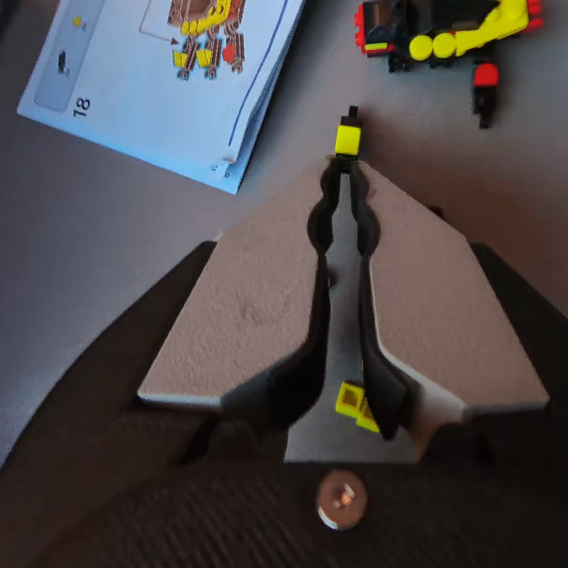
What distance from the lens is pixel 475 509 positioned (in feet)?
0.171

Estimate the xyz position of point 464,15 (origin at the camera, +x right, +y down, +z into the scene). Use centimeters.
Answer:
(6.2, -9.2, 12.3)

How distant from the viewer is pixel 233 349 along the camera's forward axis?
0.077m

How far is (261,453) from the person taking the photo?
0.071 meters

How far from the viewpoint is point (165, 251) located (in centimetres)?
16.8

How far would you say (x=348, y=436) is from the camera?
5.91 inches

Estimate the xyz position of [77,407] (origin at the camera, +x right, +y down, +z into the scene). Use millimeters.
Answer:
(-29, 17, 73)

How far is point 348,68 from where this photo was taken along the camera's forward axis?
15.5 cm

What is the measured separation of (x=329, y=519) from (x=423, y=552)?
1.1 centimetres

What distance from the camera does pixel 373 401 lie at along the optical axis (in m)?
0.081

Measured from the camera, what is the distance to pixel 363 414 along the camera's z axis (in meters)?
0.144

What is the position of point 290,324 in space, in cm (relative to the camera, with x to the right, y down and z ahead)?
(0.2, 0.6, 8.0)

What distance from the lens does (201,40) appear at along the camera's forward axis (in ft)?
0.512
